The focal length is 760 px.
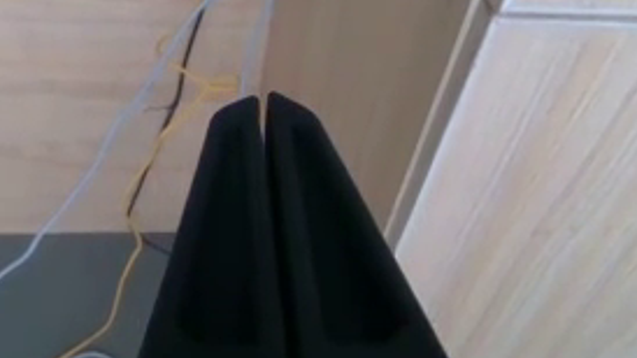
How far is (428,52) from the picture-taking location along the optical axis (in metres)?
0.443

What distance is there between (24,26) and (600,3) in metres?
0.715

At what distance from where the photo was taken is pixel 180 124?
105.8 centimetres

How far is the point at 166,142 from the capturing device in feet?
3.545

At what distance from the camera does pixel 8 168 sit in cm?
107.4

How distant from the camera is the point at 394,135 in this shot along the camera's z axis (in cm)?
49.9

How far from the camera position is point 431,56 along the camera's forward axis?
0.439 m

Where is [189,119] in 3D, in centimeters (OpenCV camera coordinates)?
(-17.8, -8.1, 105.3)

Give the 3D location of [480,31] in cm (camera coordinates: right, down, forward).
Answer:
(7.9, -7.3, 39.5)

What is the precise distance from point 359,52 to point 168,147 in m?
0.577

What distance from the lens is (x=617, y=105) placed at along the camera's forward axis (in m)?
0.447

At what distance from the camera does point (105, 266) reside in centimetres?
115.6

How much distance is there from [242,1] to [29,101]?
32.3cm

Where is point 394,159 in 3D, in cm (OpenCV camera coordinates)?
(4.7, -1.2, 49.9)

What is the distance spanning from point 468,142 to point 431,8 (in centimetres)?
7.8

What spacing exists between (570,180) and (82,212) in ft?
2.809

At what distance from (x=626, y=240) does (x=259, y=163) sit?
495mm

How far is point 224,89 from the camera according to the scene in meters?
1.031
